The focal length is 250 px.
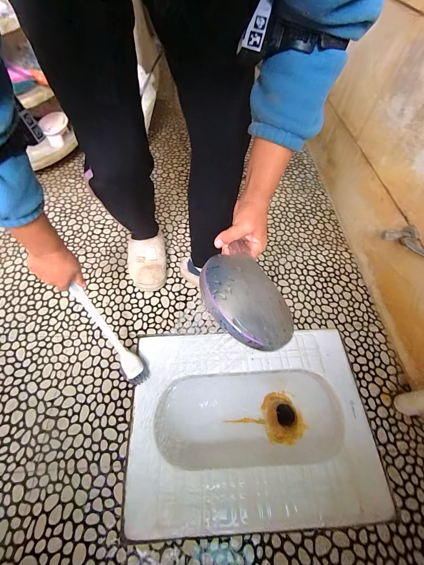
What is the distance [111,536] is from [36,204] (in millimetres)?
632

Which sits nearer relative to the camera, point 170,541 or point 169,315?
point 170,541

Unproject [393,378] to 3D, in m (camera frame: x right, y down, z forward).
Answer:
(0.482, 0.254, 0.662)

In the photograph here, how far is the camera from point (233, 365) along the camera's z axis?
679 mm

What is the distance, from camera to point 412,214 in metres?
0.622

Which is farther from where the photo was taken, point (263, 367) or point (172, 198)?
point (172, 198)

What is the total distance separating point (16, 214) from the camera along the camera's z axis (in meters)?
0.337

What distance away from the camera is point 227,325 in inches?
8.20

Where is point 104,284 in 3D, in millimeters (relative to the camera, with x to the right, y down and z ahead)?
(-340, 7, 784)

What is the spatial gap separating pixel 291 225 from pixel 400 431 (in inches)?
27.15

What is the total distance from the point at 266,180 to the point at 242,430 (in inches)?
26.68

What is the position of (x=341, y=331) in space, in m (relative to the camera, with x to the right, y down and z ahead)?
(0.380, 0.143, 0.731)

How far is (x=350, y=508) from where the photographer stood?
525mm

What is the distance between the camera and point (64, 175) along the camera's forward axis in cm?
103.3

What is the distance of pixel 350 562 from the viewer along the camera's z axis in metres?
0.489

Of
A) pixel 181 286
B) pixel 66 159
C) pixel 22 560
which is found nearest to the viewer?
pixel 22 560

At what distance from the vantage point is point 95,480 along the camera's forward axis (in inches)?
21.05

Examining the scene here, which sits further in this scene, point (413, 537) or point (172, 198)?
point (172, 198)

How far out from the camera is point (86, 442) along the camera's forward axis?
56.8 cm

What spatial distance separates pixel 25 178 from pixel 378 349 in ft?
2.872

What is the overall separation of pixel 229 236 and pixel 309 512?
60.3cm

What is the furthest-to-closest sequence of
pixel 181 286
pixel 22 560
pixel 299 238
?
pixel 299 238 → pixel 181 286 → pixel 22 560

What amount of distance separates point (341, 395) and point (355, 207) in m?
0.596
